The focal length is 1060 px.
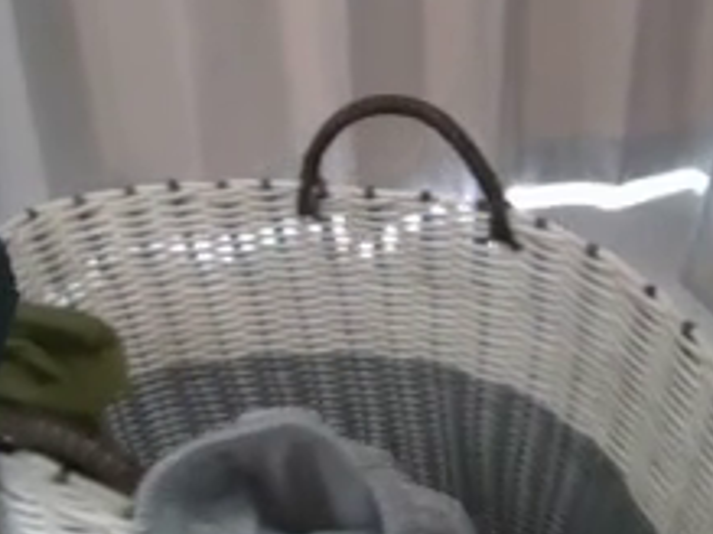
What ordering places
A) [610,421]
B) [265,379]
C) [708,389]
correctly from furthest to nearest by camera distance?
[265,379]
[610,421]
[708,389]

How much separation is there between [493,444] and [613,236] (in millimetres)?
793

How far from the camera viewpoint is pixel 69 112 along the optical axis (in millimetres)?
1355

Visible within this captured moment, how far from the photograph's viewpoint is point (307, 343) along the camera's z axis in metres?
0.77

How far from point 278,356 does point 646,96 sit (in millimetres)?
950

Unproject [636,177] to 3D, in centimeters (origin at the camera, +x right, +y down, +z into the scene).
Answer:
(41.7, -13.4, 160.0)

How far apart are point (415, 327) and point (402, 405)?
0.257 ft

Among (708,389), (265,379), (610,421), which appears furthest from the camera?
(265,379)

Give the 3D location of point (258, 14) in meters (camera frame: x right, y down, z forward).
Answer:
(-0.130, -0.327, 1.374)

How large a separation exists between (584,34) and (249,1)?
0.47 metres

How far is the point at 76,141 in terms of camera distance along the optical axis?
1.38m

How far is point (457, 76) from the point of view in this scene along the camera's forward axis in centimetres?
144.6

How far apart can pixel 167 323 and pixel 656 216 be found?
0.94 meters

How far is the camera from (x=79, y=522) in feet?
1.57

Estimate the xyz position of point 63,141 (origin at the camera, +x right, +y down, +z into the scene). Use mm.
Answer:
(-383, -162, 1361)

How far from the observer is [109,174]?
1.43 m

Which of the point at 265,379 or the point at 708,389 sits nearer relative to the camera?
the point at 708,389

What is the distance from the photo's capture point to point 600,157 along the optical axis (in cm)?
157.9

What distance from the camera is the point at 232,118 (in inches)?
56.22

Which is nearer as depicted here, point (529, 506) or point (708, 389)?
point (708, 389)

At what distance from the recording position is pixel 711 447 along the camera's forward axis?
544mm

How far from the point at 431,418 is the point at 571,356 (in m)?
0.15
